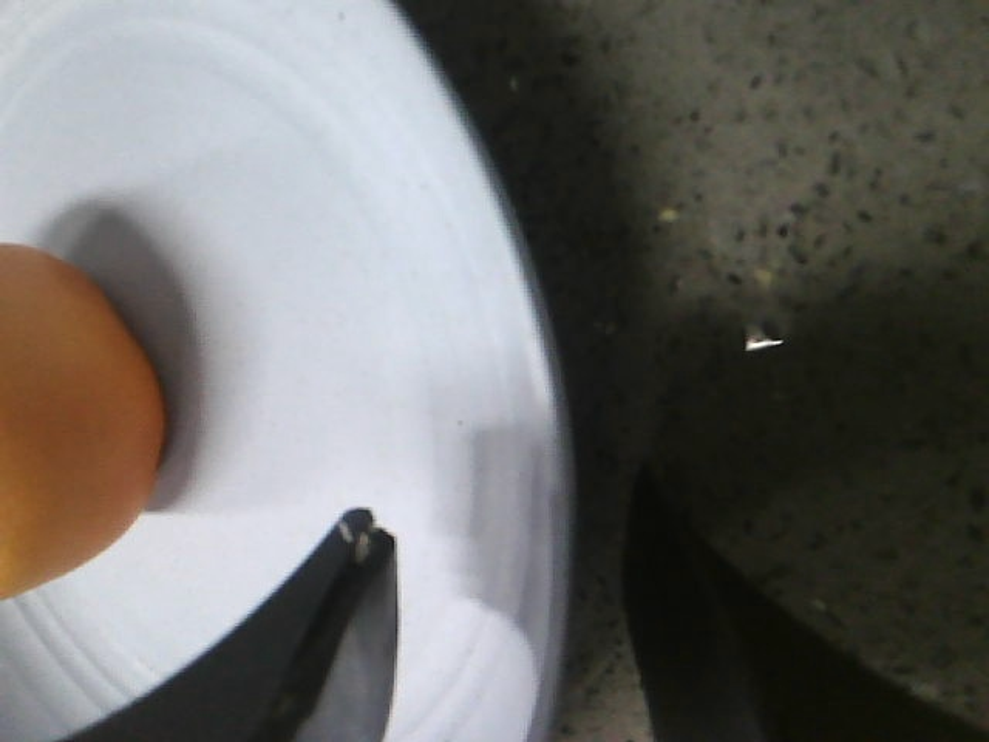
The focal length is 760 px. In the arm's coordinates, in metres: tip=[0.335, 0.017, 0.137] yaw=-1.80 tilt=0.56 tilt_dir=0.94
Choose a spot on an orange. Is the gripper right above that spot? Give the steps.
Orange: at (62, 419)
Going straight down, the gripper lands at: (553, 527)
Error right in the picture: about -0.086 m
Error up in the picture: about 0.017 m
Picture right, in the arm's axes = (cos(yaw), sin(yaw)) = (cos(-1.80), sin(-1.80)) = (-0.227, -0.974)
Picture up, in the arm's axes = (-sin(yaw), cos(yaw)) = (0.974, -0.227)
Move = error right * picture right + error up * picture up = -0.086 * (-0.227, -0.974) + 0.017 * (0.974, -0.227) = (0.036, 0.080) m
Target = tip + move = (0.335, 0.017) + (0.036, 0.080) = (0.371, 0.097) m
Distance to move = sqrt(0.036^2 + 0.080^2) = 0.088 m
Lined up (within 0.02 m)? 0.088 >= 0.02, so no
